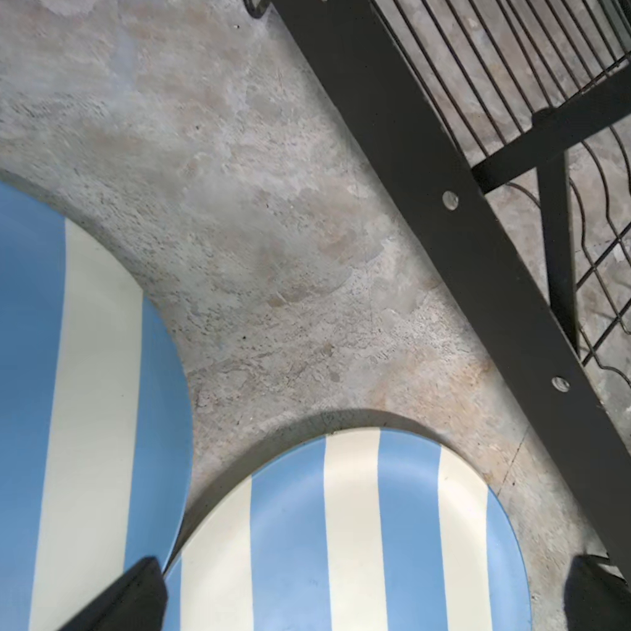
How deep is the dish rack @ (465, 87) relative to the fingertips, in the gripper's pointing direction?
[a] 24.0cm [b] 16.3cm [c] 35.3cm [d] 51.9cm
a
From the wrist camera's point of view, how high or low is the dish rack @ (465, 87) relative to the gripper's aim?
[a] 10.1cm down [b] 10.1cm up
b
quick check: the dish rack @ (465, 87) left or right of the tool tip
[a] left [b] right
b
